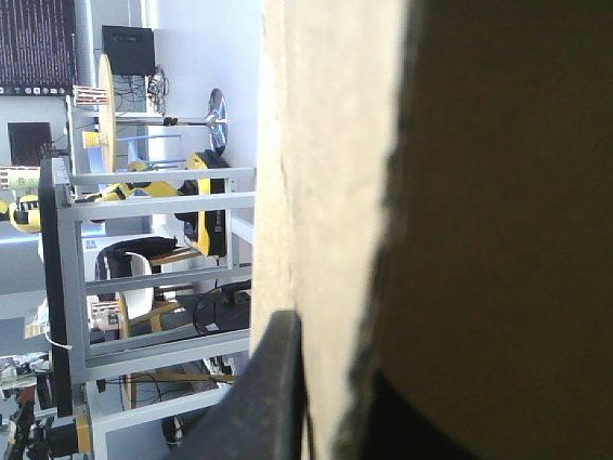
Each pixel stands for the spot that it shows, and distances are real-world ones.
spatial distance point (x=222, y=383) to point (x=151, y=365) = 1.1 m
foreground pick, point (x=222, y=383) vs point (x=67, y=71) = Point (x=222, y=383)
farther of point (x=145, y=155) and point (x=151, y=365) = Point (x=145, y=155)
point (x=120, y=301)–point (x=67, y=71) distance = 2.9 m
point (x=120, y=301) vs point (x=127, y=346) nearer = Point (x=127, y=346)
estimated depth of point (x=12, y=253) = 5.4 m
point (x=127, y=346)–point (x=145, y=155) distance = 3.0 m
